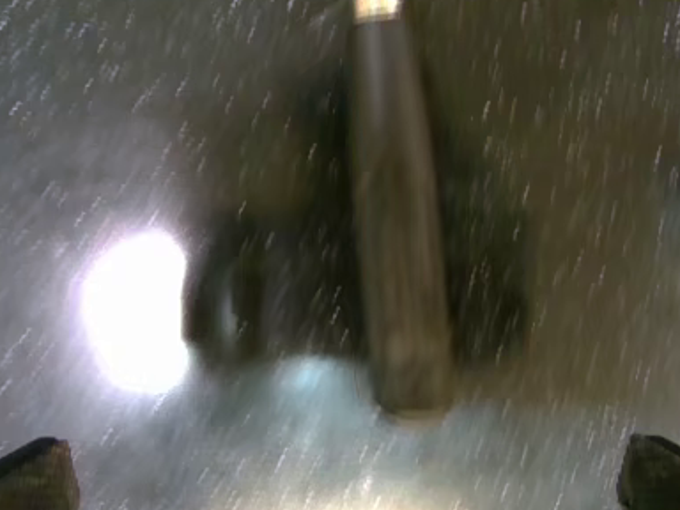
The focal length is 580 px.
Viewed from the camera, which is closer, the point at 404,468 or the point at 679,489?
the point at 679,489

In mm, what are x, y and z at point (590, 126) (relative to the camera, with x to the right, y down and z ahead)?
(51, -26, 116)

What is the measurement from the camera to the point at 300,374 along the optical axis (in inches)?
5.08

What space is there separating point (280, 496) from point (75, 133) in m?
0.093

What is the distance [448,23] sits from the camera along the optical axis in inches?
4.46

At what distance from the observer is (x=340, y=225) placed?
122mm

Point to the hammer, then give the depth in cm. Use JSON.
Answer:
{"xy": [395, 248], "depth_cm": 11.2}

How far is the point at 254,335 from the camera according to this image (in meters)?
0.127

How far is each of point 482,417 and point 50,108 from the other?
0.113 m

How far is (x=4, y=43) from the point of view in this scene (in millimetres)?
116

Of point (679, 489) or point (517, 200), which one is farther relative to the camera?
point (517, 200)

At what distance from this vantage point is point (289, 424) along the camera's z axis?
0.432 ft

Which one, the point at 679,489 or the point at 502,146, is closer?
the point at 679,489

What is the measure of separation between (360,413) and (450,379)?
0.075 ft

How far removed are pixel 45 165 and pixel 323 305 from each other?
0.065 meters

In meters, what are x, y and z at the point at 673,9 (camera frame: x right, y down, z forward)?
(0.065, -0.047, 0.112)

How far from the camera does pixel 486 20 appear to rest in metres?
0.113

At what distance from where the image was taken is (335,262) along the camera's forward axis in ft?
0.405
